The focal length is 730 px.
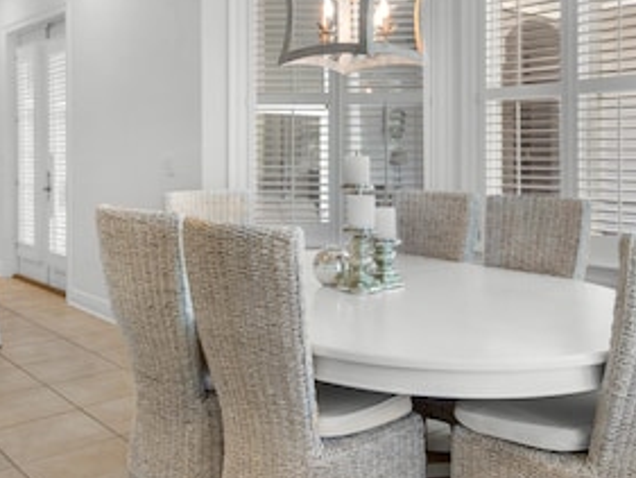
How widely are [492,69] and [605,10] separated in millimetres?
657

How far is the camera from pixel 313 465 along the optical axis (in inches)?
74.3

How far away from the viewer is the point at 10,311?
543cm

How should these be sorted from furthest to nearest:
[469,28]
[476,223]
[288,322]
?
[469,28] > [476,223] > [288,322]

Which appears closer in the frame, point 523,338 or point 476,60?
point 523,338

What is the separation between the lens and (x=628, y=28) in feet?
10.6

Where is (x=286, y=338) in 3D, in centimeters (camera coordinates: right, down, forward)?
(-7, 23, 178)

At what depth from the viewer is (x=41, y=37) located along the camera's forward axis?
594 centimetres

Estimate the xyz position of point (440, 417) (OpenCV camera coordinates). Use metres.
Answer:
(0.45, 0.64, 2.77)

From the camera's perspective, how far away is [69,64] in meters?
5.29

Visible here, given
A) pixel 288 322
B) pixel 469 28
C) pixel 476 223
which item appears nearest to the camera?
pixel 288 322

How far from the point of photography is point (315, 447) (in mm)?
1880

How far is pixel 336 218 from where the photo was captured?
4.12 metres

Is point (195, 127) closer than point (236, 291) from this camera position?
No

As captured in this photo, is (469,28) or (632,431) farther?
(469,28)

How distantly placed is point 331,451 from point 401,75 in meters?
2.53

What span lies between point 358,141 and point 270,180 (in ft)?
1.80

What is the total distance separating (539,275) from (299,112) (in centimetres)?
176

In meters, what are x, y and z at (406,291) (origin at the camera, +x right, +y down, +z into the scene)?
(0.30, 0.16, 2.48)

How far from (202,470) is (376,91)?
2372 millimetres

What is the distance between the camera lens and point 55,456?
3.02 m

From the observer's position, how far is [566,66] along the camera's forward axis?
3.45 meters

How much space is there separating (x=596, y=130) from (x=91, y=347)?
3.11 meters
